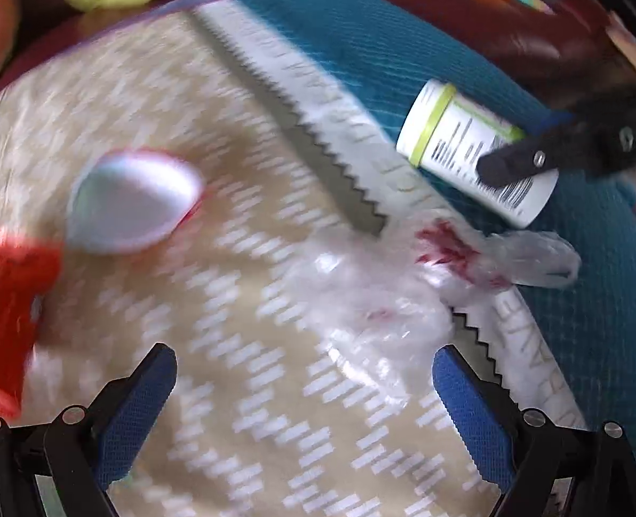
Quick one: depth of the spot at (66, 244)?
about 5.6 inches
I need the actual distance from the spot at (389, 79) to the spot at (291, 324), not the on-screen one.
about 7.6 inches
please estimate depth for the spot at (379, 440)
about 4.9 inches
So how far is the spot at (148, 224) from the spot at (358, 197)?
about 4.2 inches
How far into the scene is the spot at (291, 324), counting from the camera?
about 5.5 inches
